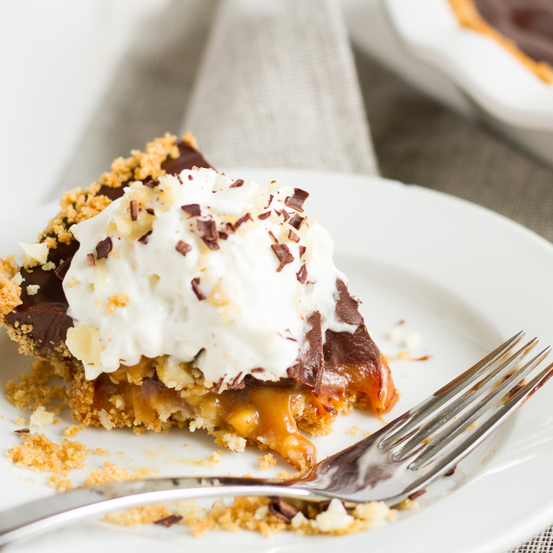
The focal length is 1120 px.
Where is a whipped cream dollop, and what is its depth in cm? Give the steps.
Position in the image: (200, 278)
Endpoints: (63, 287), (337, 270)
Apparent span = √((337 − 63)² + (287 − 270)²) = 275 px
Real span ≈ 6.4 cm
Depth = focal length × real span / apparent span = 1120 × 6.4 / 275 = 26.1 cm
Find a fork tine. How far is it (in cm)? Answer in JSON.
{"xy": [489, 423], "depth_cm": 25.7}
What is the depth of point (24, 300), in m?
0.272
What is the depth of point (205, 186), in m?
0.271
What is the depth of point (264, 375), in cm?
26.5
